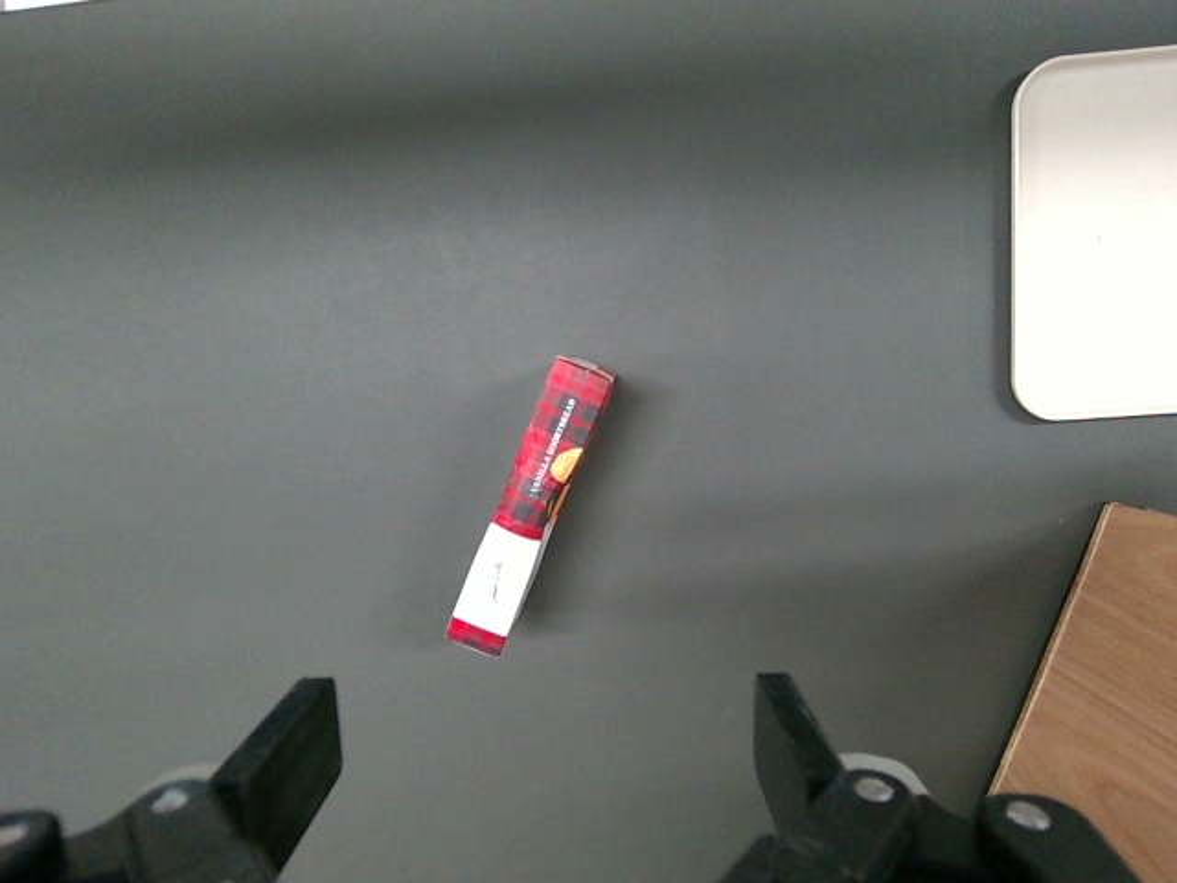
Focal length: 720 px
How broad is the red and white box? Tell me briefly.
About 0.039 m.

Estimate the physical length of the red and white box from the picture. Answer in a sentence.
I'd guess 0.215 m.

